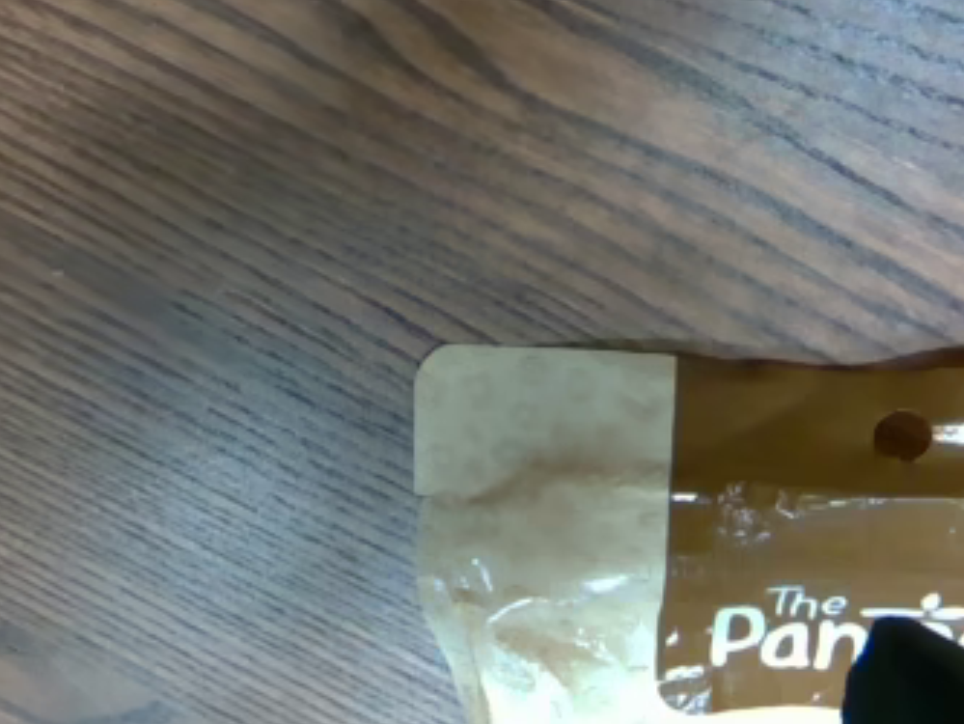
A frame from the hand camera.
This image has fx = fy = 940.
<question>lateral offset of the pinched packet from the gripper fingers? Round it.</question>
<answer>right by 6 cm</answer>
<question>Please report the distance between the lens and the pinched packet. Round it.</question>
<answer>approx. 15 cm</answer>
